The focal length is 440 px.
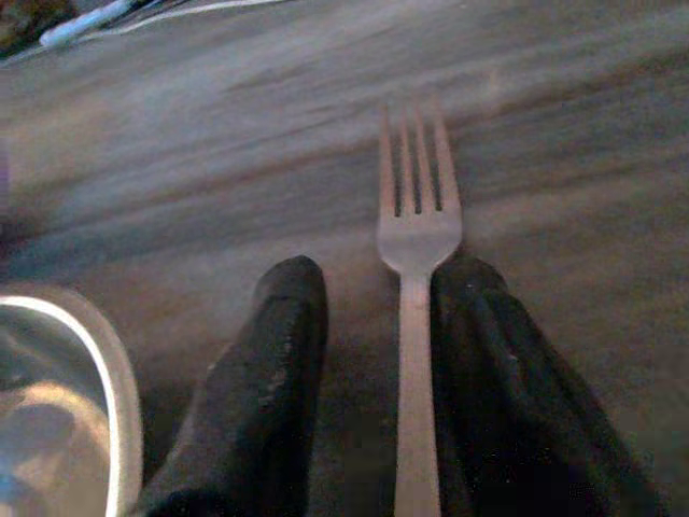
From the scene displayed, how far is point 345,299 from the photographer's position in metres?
0.113

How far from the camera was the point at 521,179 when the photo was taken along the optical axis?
0.401 feet

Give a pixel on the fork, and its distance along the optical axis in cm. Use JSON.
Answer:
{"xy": [415, 260], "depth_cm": 11.4}

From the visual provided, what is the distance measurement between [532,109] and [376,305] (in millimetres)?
85

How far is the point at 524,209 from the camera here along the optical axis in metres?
0.116

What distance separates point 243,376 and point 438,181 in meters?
0.086

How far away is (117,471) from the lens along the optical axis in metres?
0.071

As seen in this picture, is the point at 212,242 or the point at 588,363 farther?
the point at 212,242

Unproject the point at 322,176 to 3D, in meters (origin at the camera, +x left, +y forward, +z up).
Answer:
(0.006, 0.150, 0.025)

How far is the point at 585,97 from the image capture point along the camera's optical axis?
136 mm

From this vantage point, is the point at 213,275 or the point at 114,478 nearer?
the point at 114,478

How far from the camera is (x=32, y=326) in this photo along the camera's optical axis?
0.332ft

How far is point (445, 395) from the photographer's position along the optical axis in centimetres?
8.7

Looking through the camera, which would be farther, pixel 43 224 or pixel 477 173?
pixel 43 224

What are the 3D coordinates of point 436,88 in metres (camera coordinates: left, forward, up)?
(-0.036, 0.161, 0.060)

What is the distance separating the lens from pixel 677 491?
0.230 ft

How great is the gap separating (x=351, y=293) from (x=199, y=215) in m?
0.074

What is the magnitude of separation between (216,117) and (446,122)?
0.110 meters
